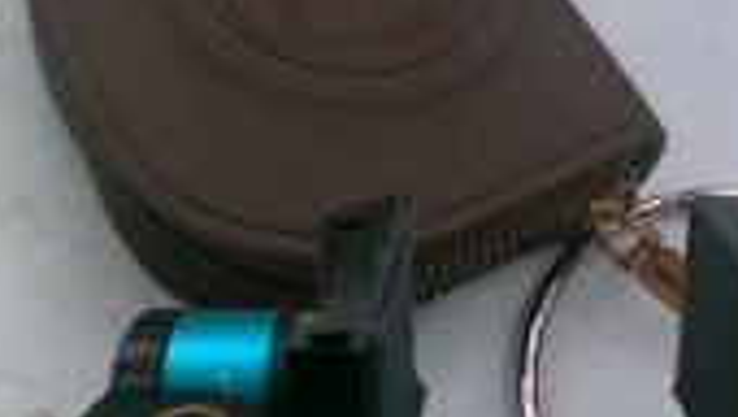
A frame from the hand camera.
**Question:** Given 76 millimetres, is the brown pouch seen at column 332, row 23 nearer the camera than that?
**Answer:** No

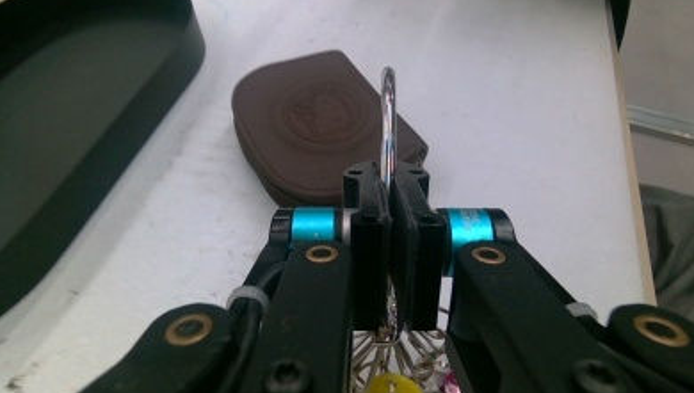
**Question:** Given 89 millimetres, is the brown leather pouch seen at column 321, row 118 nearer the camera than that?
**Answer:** No

